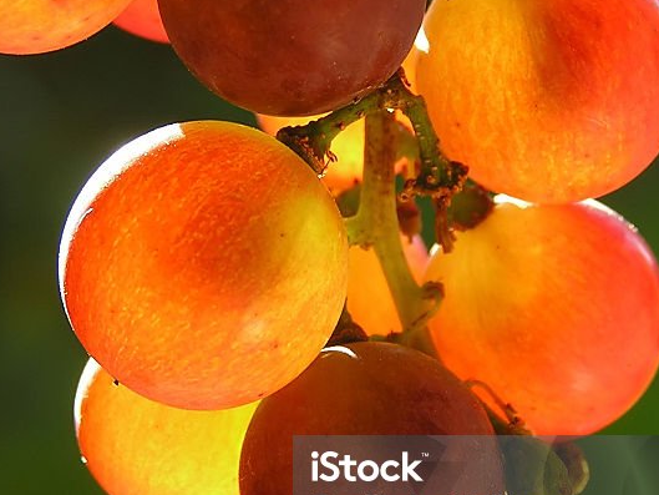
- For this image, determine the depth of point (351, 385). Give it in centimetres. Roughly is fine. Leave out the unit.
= 15
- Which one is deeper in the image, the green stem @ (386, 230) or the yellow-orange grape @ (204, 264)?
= green stem
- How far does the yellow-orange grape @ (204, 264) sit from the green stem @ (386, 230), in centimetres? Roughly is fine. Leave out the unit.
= 3
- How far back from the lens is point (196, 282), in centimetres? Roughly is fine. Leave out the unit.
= 14
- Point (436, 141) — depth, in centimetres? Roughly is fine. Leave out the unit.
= 16
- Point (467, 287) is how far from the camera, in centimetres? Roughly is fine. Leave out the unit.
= 18
